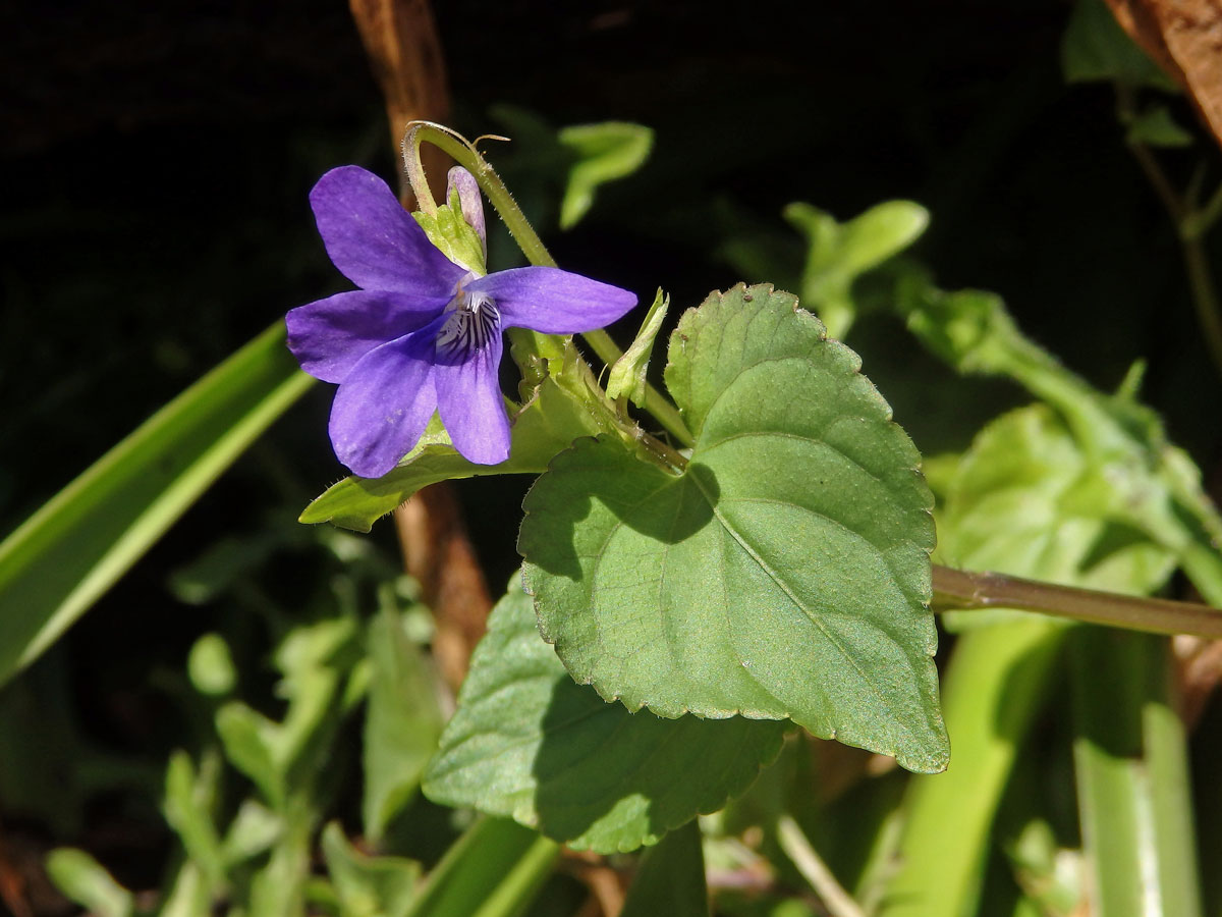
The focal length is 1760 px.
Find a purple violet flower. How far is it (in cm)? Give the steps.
Pixel: (423, 326)
Edges: (318, 228), (601, 326)
Size in the image = √((601 - 318)² + (326 - 228)²) = 299 px
Real size ≈ 1.8 cm
Depth = focal length · real size / size in the image = 1760 · 1.8 / 299 = 10.6 cm
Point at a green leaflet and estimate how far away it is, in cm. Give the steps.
Pixel: (753, 545)
Edges: (672, 336), (914, 769)
Size in the image = √((914 - 672)² + (769 - 336)²) = 496 px
Real size ≈ 3.1 cm
Depth = focal length · real size / size in the image = 1760 · 3.1 / 496 = 11.0 cm
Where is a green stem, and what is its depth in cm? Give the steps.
Pixel: (520, 238)
Edges: (413, 121), (691, 444)
Size in the image = √((691 - 413)² + (444 - 121)²) = 426 px
Real size ≈ 2.7 cm
Depth = focal length · real size / size in the image = 1760 · 2.7 / 426 = 11.2 cm
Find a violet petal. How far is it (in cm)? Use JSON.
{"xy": [554, 300], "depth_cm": 10.1}
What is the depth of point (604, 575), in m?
0.112
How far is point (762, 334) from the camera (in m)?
0.111
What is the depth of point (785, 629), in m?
0.110
